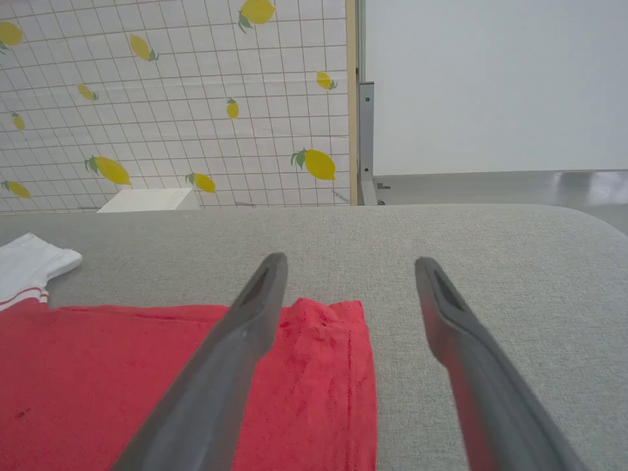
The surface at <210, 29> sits 72.6 cm from the camera.
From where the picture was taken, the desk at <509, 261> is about 29.6 cm away.
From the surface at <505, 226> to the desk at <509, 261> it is 7.2 cm.
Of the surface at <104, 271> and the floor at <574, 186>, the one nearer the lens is the surface at <104, 271>.
